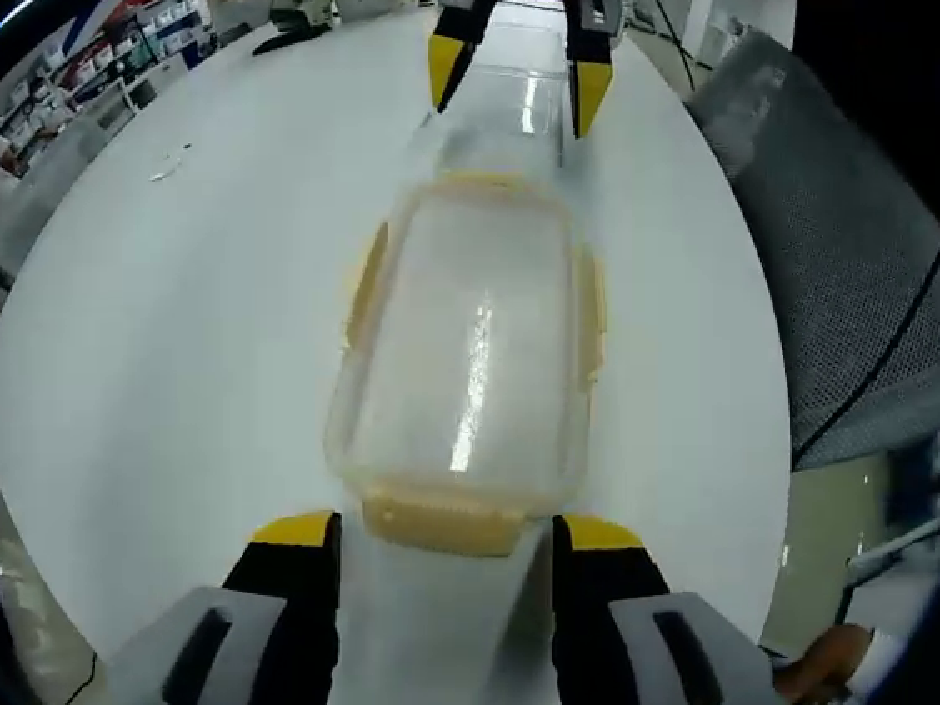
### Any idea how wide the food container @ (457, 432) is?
It measures about 0.118 metres.

